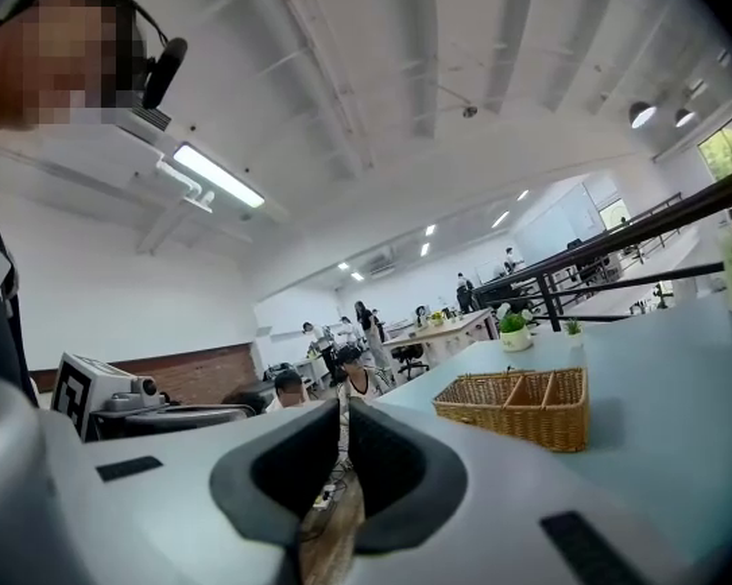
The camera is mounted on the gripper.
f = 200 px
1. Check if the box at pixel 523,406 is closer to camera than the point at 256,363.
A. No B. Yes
B
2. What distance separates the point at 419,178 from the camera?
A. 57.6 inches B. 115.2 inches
B
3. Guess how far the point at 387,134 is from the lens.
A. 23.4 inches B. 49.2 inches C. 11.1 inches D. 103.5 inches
D
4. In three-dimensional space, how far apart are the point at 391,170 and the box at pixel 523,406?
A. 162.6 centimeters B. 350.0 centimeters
B
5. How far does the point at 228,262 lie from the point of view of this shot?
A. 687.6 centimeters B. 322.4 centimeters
B
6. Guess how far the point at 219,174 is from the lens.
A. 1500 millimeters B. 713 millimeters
A
